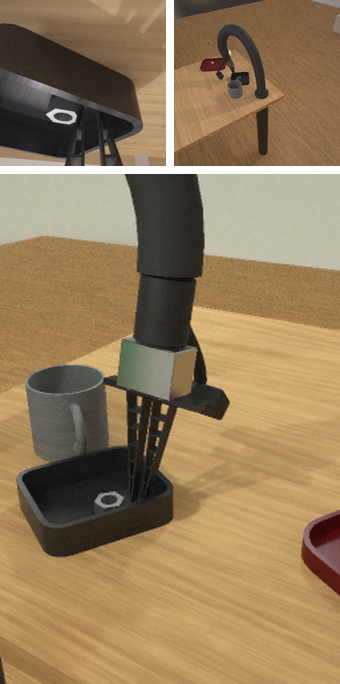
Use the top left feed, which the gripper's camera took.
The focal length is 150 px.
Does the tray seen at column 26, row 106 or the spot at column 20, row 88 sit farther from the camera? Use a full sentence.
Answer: Between the tray seen at column 26, row 106 and the spot at column 20, row 88, the greater distance from the camera belongs to the tray seen at column 26, row 106.
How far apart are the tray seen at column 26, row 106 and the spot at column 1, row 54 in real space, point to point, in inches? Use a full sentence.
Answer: The direct distance between the tray seen at column 26, row 106 and the spot at column 1, row 54 works out to 3.6 in.
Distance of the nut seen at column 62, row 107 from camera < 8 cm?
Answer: no
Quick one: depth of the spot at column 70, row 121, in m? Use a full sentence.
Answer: The depth of the spot at column 70, row 121 is 0.131 m.
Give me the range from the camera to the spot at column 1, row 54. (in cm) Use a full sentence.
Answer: The camera sees the spot at column 1, row 54 at a depth of 6.4 cm.
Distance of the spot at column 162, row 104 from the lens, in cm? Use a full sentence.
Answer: From the viewpoint of this photo, the spot at column 162, row 104 is 13.1 cm away.
